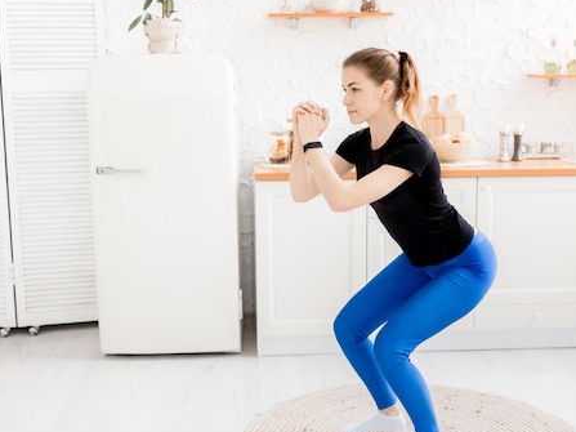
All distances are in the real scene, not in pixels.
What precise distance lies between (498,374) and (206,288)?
4.17 ft

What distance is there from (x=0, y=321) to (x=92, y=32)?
1.42 meters

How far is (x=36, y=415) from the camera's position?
121 inches

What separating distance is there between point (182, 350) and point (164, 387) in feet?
1.18

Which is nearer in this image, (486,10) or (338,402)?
(338,402)

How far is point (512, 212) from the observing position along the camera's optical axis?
368 cm

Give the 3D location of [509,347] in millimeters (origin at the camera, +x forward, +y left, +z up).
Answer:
(3812, -994, -589)

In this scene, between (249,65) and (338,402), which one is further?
(249,65)

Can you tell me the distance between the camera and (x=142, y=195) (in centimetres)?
360

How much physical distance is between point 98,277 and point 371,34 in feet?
5.70

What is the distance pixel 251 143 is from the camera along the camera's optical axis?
13.8 ft

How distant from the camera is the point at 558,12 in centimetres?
418

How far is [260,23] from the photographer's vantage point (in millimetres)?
4129

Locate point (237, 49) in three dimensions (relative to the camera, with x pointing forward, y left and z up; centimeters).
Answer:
(414, 24, 80)

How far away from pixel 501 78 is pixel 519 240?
0.94 meters

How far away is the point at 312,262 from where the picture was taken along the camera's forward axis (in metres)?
3.68

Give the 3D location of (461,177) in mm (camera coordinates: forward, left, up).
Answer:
(3646, -742, 165)

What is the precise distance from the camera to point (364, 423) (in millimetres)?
2844

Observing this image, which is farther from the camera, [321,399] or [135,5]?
[135,5]

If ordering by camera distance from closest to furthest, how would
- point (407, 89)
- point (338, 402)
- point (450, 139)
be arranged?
point (407, 89) < point (338, 402) < point (450, 139)

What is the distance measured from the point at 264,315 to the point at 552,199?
1341 mm

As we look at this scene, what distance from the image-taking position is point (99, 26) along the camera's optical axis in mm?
3939

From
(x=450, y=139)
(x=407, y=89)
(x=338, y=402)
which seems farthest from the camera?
(x=450, y=139)
